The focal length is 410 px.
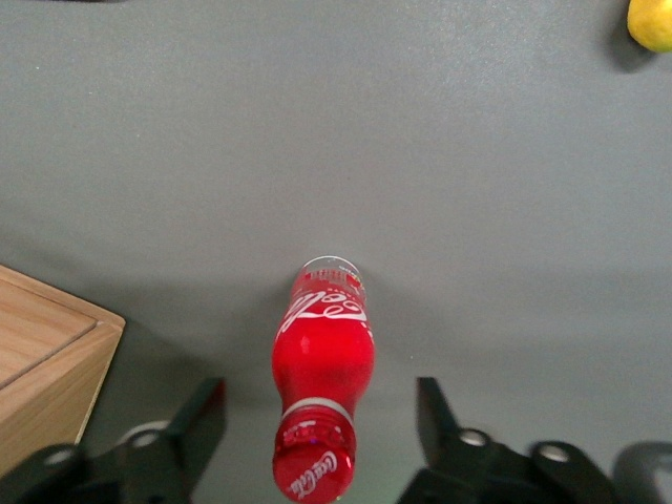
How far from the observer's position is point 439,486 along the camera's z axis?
0.253ft

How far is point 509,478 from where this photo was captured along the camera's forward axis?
9.2 cm

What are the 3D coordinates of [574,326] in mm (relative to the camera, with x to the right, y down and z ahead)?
(185, 58, 317)

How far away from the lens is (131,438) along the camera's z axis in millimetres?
103

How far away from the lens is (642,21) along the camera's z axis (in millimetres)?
247

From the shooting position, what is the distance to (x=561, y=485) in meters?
0.082

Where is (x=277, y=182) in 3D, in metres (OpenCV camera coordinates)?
(-0.044, -0.049, 0.284)

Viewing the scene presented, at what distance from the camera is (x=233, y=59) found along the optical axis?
0.866ft

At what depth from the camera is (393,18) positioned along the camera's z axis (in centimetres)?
26.1

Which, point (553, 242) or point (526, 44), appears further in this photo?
point (553, 242)

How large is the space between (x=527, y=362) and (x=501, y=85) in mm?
212

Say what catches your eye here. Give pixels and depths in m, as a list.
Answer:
- coke bottle (322,362): 0.175 m

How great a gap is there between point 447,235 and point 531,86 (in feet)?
0.379

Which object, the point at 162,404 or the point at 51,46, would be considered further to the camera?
the point at 162,404

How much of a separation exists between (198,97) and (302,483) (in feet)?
0.791

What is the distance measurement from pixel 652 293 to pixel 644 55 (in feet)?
0.573

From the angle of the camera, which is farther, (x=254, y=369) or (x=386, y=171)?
(x=254, y=369)

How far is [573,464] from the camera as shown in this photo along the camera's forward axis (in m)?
0.088
